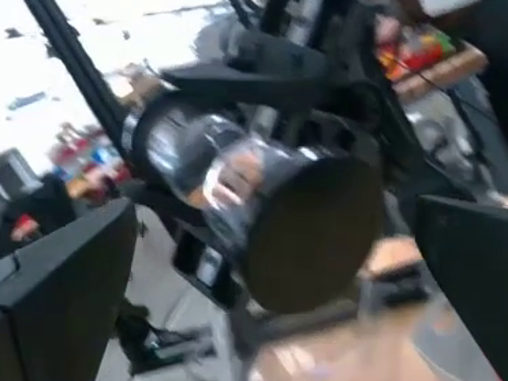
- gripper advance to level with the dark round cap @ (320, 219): 1.1 centimetres.
